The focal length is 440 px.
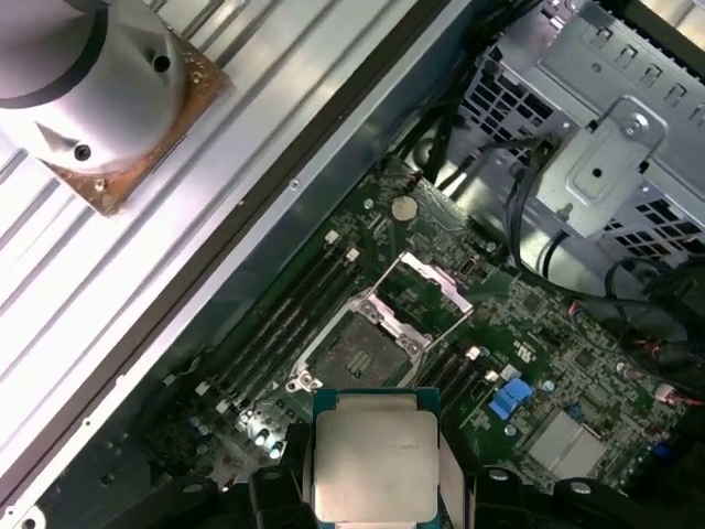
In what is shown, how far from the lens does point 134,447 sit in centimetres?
28.8

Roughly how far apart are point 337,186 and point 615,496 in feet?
0.783

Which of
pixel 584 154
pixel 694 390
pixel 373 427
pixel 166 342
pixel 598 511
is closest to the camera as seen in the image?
pixel 598 511

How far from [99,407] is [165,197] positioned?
220mm

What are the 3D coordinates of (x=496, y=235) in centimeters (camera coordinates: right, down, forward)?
(11.9, -2.7, 35.5)

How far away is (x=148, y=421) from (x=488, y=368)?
0.822 feet

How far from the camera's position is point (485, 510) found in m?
0.096

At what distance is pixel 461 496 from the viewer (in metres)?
0.115

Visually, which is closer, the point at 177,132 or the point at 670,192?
the point at 670,192

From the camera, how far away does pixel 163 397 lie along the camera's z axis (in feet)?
1.014

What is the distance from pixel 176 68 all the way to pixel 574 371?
1.288 feet

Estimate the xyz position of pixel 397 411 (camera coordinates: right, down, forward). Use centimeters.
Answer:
(1.6, 5.0, 15.2)

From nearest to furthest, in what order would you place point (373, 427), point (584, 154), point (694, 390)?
point (373, 427), point (584, 154), point (694, 390)

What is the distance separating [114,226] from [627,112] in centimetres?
38.6

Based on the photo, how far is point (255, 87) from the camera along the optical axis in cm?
37.3

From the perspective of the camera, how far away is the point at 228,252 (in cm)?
19.2

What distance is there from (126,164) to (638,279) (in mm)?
428

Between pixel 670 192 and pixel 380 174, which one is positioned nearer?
pixel 670 192

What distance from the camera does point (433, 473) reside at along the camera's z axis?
0.490ft

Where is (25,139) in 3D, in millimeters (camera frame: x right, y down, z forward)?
(-240, -96, 320)

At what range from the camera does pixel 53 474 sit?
0.616 feet

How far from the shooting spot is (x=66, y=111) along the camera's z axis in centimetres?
29.1

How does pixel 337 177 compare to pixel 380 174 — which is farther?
pixel 380 174
